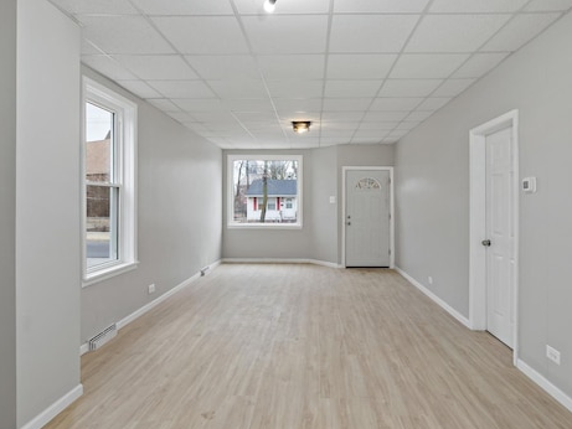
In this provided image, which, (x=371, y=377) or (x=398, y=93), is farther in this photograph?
(x=398, y=93)

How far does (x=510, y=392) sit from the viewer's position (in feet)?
8.53

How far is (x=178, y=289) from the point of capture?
5715 millimetres

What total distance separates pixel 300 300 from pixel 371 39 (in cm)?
350

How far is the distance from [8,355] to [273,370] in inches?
68.0

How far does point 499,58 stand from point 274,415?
3.24 m

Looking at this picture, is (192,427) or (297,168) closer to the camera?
(192,427)

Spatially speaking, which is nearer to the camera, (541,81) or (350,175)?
(541,81)

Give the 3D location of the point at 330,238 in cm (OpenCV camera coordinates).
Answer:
(94, 50, 787)

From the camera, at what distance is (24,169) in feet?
7.34

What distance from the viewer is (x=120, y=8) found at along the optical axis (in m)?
2.47

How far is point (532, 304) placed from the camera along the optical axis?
277 cm

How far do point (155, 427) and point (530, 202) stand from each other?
300 centimetres

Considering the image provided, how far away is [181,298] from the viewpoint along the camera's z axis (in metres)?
5.39

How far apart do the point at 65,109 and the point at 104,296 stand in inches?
78.6

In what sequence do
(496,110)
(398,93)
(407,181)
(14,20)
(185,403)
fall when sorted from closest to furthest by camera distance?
(14,20) < (185,403) < (496,110) < (398,93) < (407,181)

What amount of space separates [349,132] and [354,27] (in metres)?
3.75

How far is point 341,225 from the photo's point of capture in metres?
7.68

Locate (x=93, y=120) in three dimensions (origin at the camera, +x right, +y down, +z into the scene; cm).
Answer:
(-192, -95, 394)

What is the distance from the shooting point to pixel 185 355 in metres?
3.41

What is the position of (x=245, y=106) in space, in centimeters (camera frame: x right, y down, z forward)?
(-50, -135, 472)

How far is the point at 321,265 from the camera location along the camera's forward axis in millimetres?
7911

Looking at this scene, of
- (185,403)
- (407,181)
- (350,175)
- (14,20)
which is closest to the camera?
(14,20)
